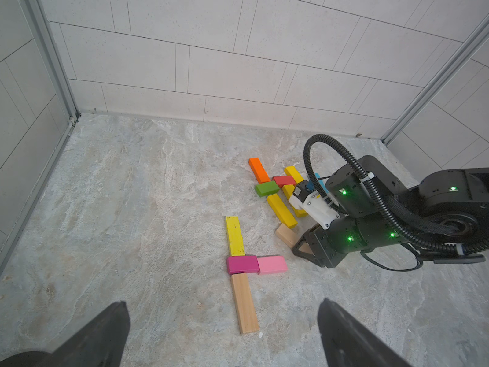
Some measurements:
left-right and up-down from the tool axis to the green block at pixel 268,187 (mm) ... 110 to the right and 136 down
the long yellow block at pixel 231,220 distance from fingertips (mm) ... 349
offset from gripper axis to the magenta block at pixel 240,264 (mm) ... 29 to the right and 202 down
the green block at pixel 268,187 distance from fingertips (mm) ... 438
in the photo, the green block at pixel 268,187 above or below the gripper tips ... above
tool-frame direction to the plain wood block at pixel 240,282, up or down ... down
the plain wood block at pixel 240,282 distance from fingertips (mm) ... 296
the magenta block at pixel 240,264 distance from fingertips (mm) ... 305
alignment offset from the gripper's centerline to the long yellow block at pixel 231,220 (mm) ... 15 to the right and 165 down
